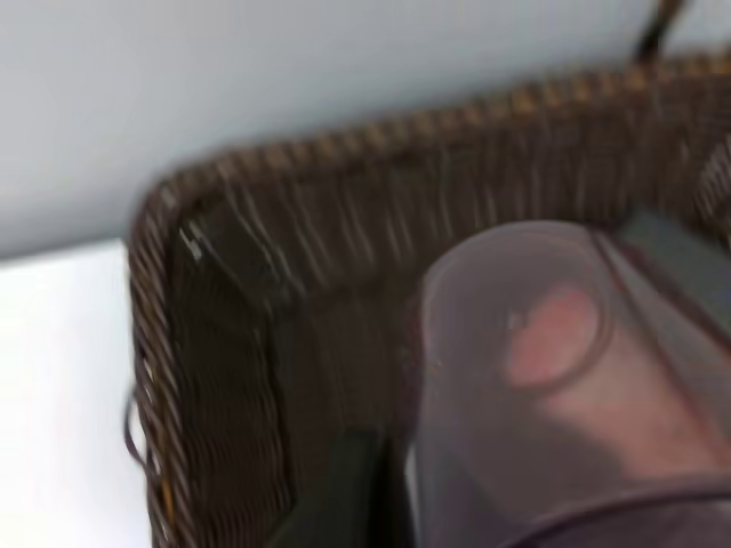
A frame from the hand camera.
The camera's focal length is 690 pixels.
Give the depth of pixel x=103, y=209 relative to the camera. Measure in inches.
15.0 inches.
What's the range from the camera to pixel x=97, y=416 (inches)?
13.5 inches.
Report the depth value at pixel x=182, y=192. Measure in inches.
10.5 inches.
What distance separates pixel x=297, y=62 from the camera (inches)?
12.8 inches.
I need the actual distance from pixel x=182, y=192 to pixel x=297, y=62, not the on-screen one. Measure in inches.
3.8 inches.
